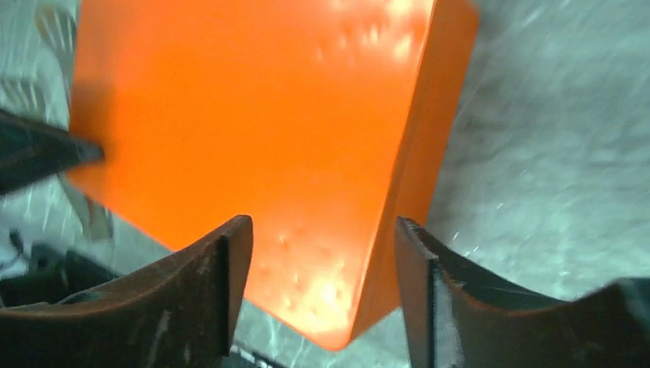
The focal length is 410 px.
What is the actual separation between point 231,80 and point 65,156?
0.558 ft

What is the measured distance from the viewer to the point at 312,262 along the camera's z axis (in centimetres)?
21.0

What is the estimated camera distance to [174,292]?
82 millimetres

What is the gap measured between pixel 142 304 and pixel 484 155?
20.0 centimetres

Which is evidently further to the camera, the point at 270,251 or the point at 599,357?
the point at 270,251

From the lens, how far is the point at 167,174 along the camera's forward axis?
0.919 feet

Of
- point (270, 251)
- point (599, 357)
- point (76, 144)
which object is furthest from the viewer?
point (76, 144)

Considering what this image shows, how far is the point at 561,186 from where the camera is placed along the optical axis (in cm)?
20.3

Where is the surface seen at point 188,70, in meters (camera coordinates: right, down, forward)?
(-0.088, -0.074, 0.262)

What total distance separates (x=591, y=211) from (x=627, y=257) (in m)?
0.026

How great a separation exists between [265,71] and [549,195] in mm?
166

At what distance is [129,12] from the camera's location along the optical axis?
0.973ft

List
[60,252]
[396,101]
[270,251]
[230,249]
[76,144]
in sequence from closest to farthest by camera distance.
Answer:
[230,249], [396,101], [270,251], [76,144], [60,252]

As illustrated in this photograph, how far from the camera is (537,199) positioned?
8.28 inches

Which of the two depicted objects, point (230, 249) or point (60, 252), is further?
point (60, 252)

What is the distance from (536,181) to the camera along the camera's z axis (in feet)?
0.688

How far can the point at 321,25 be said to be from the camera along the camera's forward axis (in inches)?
7.91

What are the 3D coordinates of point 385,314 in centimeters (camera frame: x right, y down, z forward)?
(3.3, 7.2, 22.4)

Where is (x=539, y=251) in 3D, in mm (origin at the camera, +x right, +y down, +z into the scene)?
(114, 36, 211)

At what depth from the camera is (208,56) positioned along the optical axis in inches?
9.85

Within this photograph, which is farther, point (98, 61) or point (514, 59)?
point (98, 61)

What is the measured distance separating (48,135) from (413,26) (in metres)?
0.284

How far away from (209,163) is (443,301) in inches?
7.90
